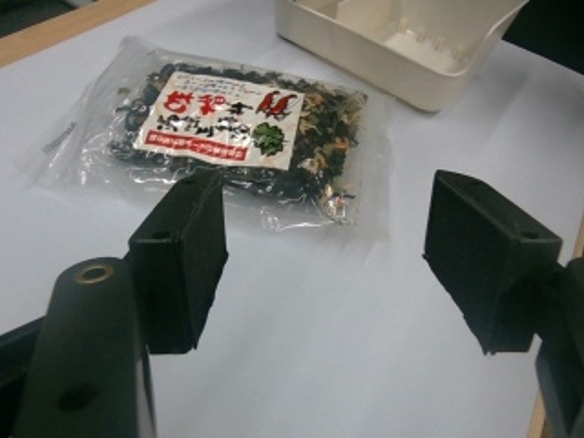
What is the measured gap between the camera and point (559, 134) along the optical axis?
41.1cm

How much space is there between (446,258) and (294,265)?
18.8 centimetres

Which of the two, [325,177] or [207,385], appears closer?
[207,385]

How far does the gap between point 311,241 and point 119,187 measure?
5.79 inches

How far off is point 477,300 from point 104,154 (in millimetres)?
289

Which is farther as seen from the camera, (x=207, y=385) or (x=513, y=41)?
(x=513, y=41)

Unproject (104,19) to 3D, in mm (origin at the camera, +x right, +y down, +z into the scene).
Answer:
(-205, -220, 435)

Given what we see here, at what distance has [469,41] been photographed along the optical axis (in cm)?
44.2

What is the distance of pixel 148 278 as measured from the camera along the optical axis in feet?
0.26

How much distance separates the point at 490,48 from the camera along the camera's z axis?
0.40 metres

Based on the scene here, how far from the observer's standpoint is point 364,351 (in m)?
0.25

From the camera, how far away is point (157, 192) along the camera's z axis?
0.953 ft

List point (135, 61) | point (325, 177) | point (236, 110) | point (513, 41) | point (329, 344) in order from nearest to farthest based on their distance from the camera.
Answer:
1. point (329, 344)
2. point (325, 177)
3. point (236, 110)
4. point (135, 61)
5. point (513, 41)

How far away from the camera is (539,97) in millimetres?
446

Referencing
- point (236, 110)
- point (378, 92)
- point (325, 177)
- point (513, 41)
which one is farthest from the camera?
point (513, 41)

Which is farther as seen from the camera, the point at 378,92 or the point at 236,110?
the point at 378,92

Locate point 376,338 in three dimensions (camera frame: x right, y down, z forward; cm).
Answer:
(5.5, 7.8, 25.6)

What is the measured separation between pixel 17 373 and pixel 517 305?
0.09 meters

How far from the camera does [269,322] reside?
25.4 centimetres

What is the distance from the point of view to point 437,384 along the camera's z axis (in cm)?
24.4

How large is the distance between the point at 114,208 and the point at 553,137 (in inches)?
16.86

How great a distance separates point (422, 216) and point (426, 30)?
0.27m

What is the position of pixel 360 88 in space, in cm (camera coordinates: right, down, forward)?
(7.1, -13.5, 40.7)
